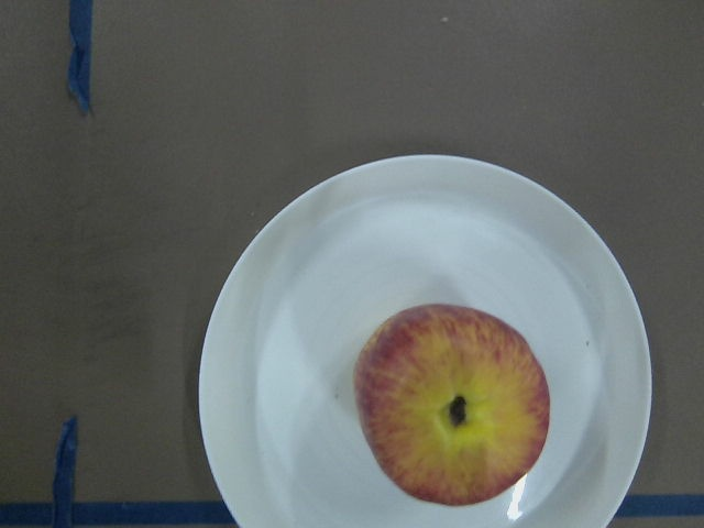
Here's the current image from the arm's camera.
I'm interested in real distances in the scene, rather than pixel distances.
The Euclidean distance from pixel (287, 185) to pixel (573, 391) measures 15.3 centimeters.
Pixel (348, 185) is at a depth of 21.4 centimeters.
Pixel (573, 391) has a depth from the camera of 22.2 centimeters.
The distance from the camera to pixel (67, 107) is 21.7 centimeters.
The camera is separated from pixel (33, 492) by 21.0 centimeters.
Pixel (246, 452) is at a depth of 21.2 centimeters.
The distance from the camera to pixel (241, 198) is 21.8 centimeters.
